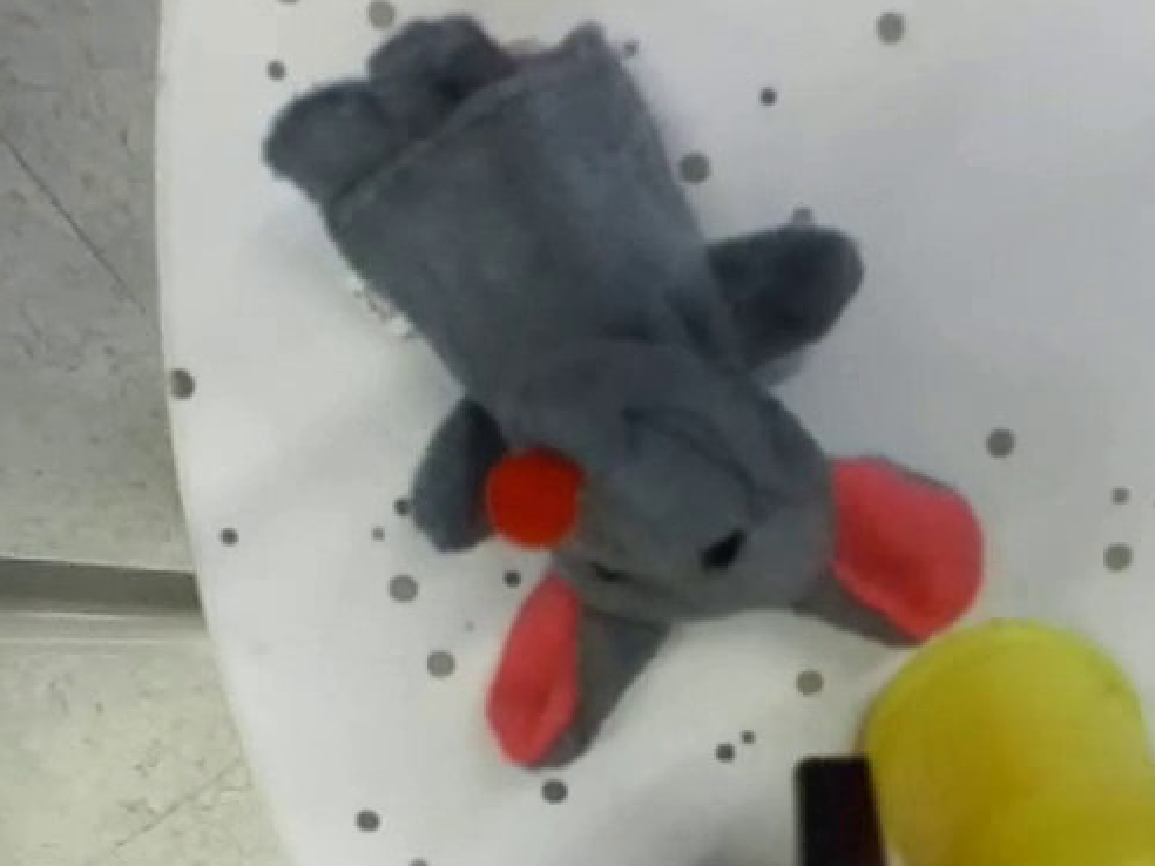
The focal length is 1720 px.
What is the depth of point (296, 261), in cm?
17.4
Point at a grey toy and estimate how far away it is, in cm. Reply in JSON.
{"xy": [620, 454], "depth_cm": 14.1}
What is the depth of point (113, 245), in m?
0.71
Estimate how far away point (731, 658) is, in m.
0.19
